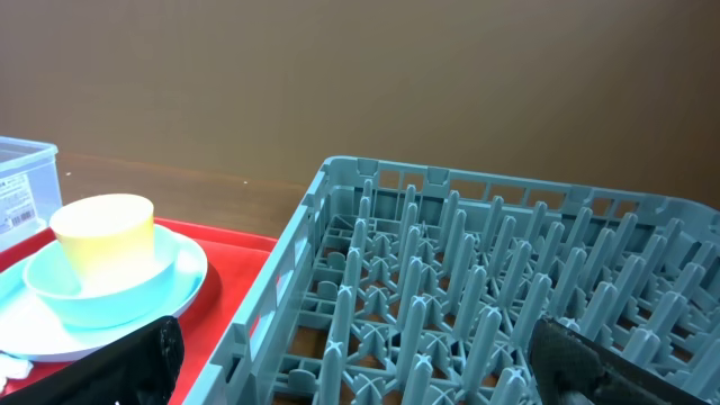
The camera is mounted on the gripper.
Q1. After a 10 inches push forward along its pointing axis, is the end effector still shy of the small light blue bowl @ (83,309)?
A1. No

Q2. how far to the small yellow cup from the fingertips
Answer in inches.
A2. 12.0 inches

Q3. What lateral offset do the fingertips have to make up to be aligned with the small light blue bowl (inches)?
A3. Left 8.6 inches

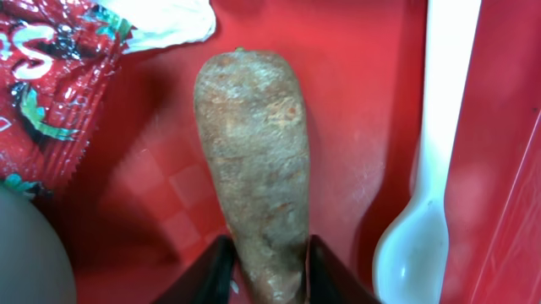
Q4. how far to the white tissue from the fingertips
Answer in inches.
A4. 3.2 inches

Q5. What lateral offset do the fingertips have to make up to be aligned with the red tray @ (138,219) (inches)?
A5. Left 1.8 inches

